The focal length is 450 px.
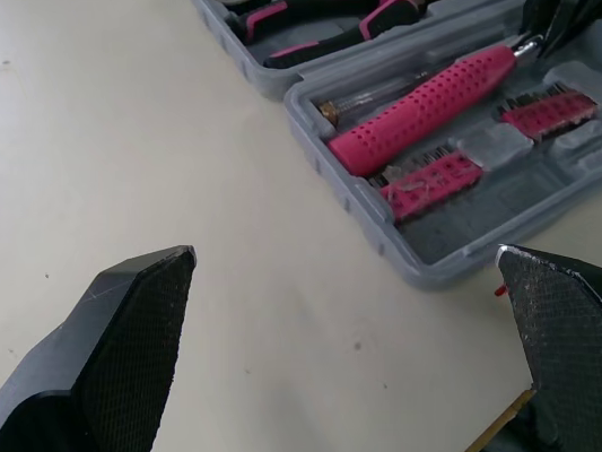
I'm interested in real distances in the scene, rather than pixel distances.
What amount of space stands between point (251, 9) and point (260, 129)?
0.267 ft

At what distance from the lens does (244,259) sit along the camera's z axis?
193 millimetres

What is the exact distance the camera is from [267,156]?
0.740 feet

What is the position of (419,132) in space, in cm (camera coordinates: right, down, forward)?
(5.6, -4.4, 20.8)

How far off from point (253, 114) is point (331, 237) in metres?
0.087

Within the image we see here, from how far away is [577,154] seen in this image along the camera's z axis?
205mm

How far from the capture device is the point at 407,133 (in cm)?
20.4

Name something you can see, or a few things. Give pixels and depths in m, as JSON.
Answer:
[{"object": "pliers", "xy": [330, 11], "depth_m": 0.263}]

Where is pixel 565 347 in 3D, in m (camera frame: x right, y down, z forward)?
(0.046, 0.021, 0.077)

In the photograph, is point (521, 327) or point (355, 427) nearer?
point (521, 327)

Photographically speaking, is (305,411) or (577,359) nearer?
(577,359)

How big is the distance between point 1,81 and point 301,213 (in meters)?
0.199

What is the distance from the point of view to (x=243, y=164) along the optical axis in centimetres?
22.3

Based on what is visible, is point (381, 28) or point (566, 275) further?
point (381, 28)

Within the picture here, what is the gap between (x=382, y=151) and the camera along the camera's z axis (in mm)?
199

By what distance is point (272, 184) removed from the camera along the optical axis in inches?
8.50

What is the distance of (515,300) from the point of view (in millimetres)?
98
